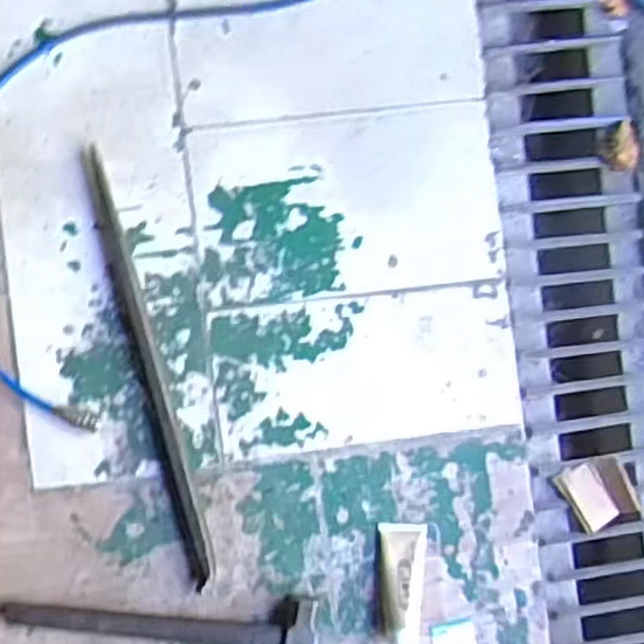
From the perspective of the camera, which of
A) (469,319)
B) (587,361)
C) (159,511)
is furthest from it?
(587,361)

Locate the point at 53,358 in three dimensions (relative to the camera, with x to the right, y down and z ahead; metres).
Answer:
(-0.337, 0.045, 1.038)

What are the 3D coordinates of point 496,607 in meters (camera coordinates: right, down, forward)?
(0.230, 0.376, 1.097)

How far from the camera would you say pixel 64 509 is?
1021 millimetres

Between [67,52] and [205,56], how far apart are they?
174 mm

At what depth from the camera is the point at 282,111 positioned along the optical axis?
1126mm

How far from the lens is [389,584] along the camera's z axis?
1059mm

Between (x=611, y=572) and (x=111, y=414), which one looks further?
(x=611, y=572)

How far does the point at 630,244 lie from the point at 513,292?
19.9 cm

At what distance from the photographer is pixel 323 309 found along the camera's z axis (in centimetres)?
110.5

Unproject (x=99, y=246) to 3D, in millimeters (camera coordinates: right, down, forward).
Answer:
(-280, -95, 1059)

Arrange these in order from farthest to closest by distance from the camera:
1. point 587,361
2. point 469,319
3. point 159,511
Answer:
point 587,361, point 469,319, point 159,511

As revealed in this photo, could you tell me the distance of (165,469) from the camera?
3.398 feet

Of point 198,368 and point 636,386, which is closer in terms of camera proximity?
point 198,368

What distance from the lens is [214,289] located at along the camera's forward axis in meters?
1.085

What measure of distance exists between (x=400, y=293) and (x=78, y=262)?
0.419 metres

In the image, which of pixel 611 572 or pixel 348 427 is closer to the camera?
pixel 348 427

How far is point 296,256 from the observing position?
1.108 meters

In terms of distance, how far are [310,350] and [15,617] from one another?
501 mm

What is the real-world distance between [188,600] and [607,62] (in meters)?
0.951

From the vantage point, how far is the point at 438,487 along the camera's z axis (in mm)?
1110

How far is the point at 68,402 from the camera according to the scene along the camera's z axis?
40.71 inches

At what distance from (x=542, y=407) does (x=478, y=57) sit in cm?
48.8
